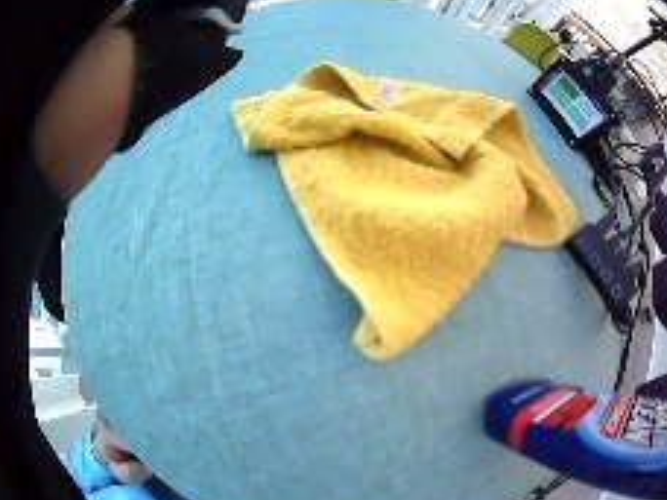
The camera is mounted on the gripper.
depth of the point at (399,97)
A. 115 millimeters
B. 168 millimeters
B.
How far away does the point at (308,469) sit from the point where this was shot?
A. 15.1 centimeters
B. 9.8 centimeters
B.
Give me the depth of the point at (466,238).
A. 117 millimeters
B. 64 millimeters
A.
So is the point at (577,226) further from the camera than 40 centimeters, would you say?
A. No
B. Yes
A.
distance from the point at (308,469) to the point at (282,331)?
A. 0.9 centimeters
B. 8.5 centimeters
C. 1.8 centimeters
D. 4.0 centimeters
B.
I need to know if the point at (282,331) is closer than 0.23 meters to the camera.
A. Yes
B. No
A.
